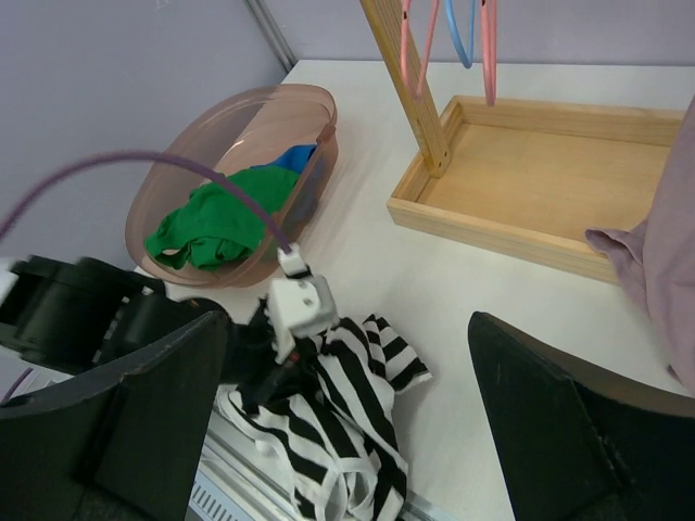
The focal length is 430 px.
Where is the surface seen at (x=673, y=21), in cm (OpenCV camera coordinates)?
(44.7, -33.9, 58.5)

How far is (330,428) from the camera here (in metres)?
0.438

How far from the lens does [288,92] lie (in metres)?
0.804

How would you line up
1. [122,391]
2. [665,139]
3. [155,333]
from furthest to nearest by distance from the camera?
1. [665,139]
2. [155,333]
3. [122,391]

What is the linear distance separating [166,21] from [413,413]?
33.16 inches

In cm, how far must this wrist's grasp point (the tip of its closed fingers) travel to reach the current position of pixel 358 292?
48.3

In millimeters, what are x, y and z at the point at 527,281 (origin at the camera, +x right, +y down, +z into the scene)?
(225, 21, 544)

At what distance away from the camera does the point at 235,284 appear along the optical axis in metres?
0.649

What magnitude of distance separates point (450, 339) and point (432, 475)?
162mm

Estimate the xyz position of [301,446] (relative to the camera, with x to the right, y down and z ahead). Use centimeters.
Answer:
(-5.2, 18.6, 43.3)

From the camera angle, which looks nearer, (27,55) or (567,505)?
(567,505)

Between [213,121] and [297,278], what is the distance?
61.3cm

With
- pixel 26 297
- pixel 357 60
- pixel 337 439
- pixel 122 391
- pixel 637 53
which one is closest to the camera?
pixel 122 391

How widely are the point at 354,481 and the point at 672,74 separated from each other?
71.6cm

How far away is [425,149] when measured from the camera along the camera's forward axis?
63.0 cm

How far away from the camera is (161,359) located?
9.8 centimetres

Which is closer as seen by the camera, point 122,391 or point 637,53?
point 122,391

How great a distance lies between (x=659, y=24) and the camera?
59.6cm

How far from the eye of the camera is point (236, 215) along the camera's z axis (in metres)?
0.708

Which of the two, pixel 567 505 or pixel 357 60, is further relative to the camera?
pixel 357 60

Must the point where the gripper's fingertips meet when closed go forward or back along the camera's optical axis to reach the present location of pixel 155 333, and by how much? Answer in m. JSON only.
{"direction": "forward", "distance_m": 0.130}

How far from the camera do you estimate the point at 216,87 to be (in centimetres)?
94.6

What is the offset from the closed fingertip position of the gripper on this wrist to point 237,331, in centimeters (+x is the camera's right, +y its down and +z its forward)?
(-9.5, 3.7, 21.1)

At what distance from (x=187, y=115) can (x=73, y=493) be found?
967mm

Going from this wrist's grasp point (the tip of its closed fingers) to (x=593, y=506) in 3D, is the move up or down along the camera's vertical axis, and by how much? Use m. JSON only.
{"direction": "down", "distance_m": 0.024}

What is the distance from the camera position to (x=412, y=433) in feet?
1.642

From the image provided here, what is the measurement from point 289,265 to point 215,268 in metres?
0.375
